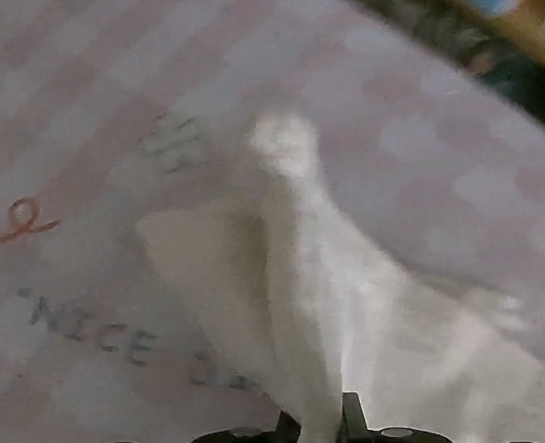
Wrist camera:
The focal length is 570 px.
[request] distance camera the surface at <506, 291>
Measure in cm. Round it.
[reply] Approximately 28 cm.
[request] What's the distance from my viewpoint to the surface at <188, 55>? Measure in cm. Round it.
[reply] The depth is 34 cm.
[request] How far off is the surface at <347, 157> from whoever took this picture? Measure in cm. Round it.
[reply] Depth: 31 cm.
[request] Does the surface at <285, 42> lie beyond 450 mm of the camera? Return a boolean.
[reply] false
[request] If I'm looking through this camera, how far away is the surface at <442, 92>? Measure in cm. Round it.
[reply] Approximately 34 cm.
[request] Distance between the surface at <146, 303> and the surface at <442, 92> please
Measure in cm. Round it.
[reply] Roughly 21 cm.
